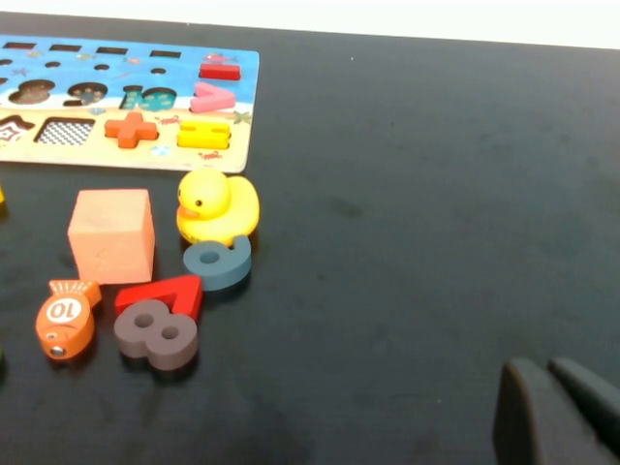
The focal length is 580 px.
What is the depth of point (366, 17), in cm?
61.3
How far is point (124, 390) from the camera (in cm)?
25.7
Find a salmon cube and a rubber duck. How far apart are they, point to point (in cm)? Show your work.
Salmon cube: at (112, 235), depth ≈ 29.0 cm
Rubber duck: at (218, 205), depth ≈ 31.8 cm
Gap in the image plane ≈ 5.0 cm
Depth gap = 31.8 - 29.0 = 2.8 cm
Total distance = sqrt(gap in the image plane^2 + depth gap^2) = sqrt(5.0^2 + 2.8^2) = 5.7 cm
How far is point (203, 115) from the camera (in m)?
0.450
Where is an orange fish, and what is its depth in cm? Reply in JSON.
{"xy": [67, 318], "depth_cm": 27.4}
